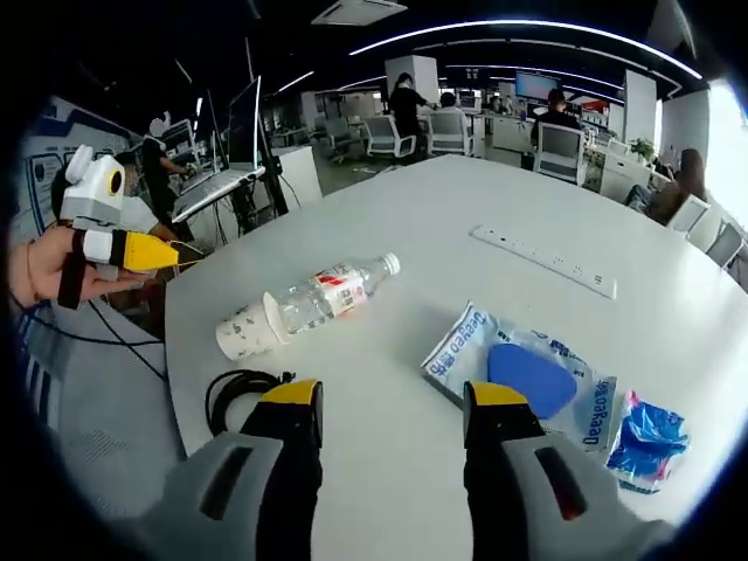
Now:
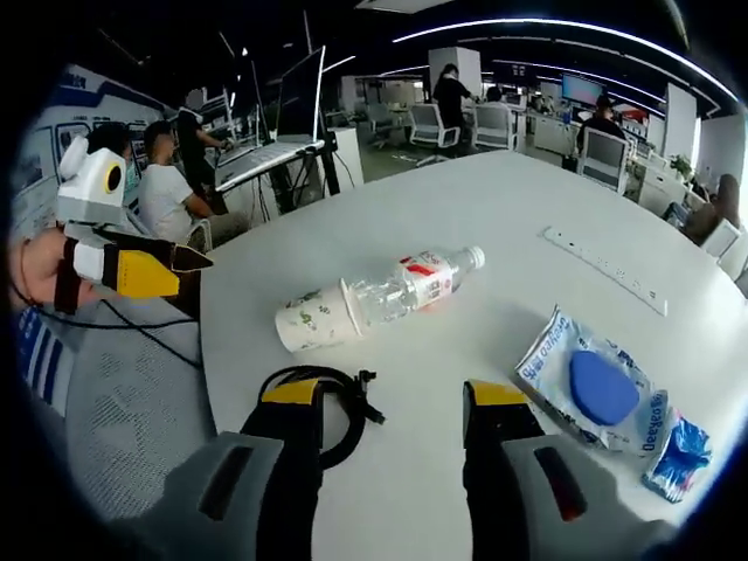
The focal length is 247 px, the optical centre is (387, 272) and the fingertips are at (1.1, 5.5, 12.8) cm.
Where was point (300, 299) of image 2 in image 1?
[235, 314]
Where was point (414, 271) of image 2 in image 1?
[325, 282]
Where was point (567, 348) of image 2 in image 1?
[484, 343]
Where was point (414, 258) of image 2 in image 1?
[327, 271]
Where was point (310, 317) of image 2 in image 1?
[240, 328]
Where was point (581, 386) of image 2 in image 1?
[500, 379]
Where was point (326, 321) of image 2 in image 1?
[252, 331]
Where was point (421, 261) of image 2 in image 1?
[333, 272]
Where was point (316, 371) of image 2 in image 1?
[247, 374]
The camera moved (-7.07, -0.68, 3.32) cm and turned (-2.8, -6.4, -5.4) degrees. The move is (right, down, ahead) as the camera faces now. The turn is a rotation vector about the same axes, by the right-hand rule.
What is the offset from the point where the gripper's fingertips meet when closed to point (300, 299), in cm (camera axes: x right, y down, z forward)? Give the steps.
Match in image 1: (235, 314)
Lens distortion: too large to triangulate
Depth ≈ 24.8 cm
Right of the camera ≈ -9.1 cm
Down from the camera ≈ 2.9 cm
From the fingertips = (right, down, depth) - fingertips = (-9.1, 2.9, 24.8) - (1.1, 5.5, 12.8) = (-10.2, -2.6, 12.0) cm
Is that point where the fingertips would close? no
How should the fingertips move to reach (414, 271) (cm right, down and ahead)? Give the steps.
Match in image 1: (325, 282)
Lens distortion: small
Corrected for the turn = (325, 282) rotated by (2.8, 6.4, 5.4) degrees = (354, 265)
Disparity in x = 354 - 414 = -60 px
Pixels from centre = 354 - 387 = -33 px
Depth = (focal length · move right - pixels from centre · move ahead) / disparity = (247 · (-7.07) - (-33) · 3.32) / (-60) = (-1746.29 - (-109.56)) / (-60) = -1636.73 / (-60) = 27.3 cm
Right of the camera = (x - centre x) · depth / focal length = (414 - 387) · 27.3 / 247 = 3.0 cm
Down from the camera = (y - centre y) · depth / focal length = (271 - 272) · 27.3 / 247 = -0.1 cm
From the fingertips = (right, down, depth) - fingertips = (3.0, -0.1, 27.3) - (1.1, 5.5, 12.8) = (1.9, -5.6, 14.5) cm
Is that point where the fingertips would close? no
